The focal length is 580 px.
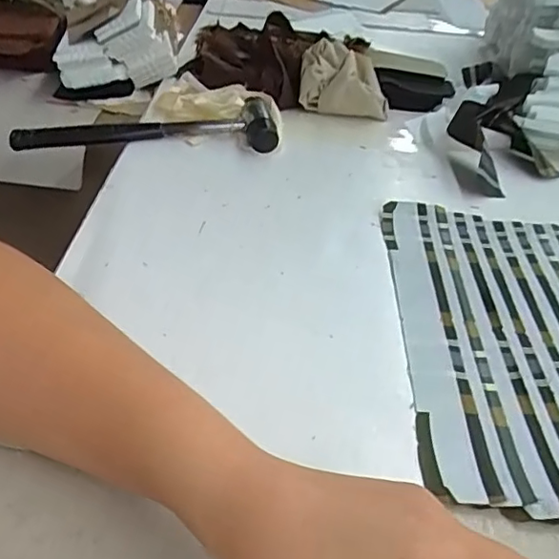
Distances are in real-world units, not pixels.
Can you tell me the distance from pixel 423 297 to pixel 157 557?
240 millimetres

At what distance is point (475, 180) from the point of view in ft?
1.679

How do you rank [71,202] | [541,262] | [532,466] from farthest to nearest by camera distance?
[71,202] > [541,262] > [532,466]

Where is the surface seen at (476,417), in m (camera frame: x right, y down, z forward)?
(0.112, 0.078, 0.328)

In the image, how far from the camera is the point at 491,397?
33.9cm

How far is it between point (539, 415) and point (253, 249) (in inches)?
9.09

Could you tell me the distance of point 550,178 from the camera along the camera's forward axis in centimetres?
51.6

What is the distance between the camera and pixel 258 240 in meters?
0.457

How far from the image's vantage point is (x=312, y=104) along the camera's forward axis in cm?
60.1

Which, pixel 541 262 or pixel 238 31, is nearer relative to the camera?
pixel 541 262

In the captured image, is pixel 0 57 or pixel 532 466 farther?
pixel 0 57

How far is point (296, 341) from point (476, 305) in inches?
4.96

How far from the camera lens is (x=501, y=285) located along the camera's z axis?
0.414m

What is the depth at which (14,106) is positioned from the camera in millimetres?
620

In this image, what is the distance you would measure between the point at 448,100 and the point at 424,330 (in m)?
0.313

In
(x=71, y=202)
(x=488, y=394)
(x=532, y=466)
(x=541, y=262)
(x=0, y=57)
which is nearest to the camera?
(x=532, y=466)

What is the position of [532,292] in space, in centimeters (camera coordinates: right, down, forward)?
(18.0, 0.9, 40.9)

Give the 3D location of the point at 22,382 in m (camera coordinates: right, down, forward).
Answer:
(-0.115, 0.046, 0.258)

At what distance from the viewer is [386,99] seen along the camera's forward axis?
0.590 m

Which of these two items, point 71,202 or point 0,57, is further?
point 0,57

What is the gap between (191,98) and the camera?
561 mm

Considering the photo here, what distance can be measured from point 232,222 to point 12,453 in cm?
24.1

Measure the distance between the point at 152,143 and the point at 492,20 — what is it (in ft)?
1.572
